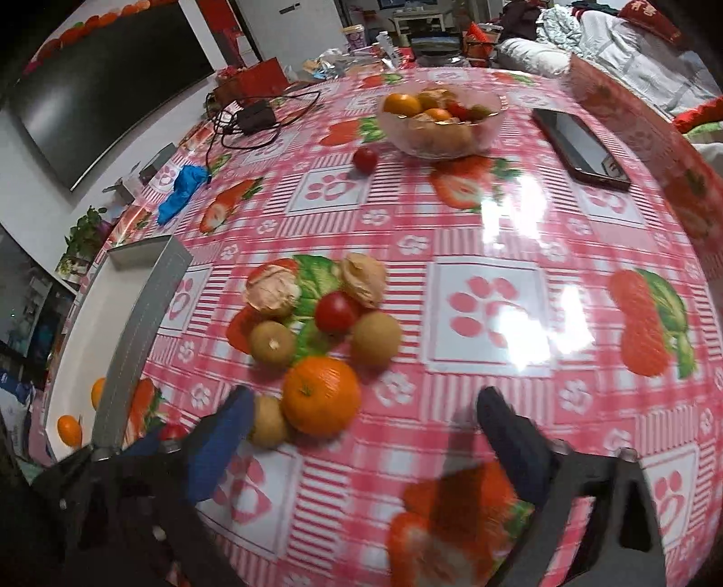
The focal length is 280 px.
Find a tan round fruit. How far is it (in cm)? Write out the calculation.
Pixel: (377, 333)
Opposite edges: (373, 366), (379, 311)
Size in pixels = sqrt((379 - 373)^2 + (366 - 311)^2) = 55 px
Physical size: about 2.6 cm
Distance from the camera = focal length * physical size / size in pixels = 280 * 2.6 / 55 = 13.2 cm
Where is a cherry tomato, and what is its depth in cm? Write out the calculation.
Pixel: (337, 312)
Opposite edges: (323, 331), (348, 295)
Size in pixels = sqrt((348 - 323)^2 + (331 - 295)^2) = 44 px
Physical size: about 2.3 cm
Distance from the camera = focal length * physical size / size in pixels = 280 * 2.3 / 44 = 14.6 cm
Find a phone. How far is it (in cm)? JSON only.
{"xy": [565, 135], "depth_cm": 19.4}
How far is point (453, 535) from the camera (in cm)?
9.0
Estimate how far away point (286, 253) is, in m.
0.20
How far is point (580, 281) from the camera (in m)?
0.13
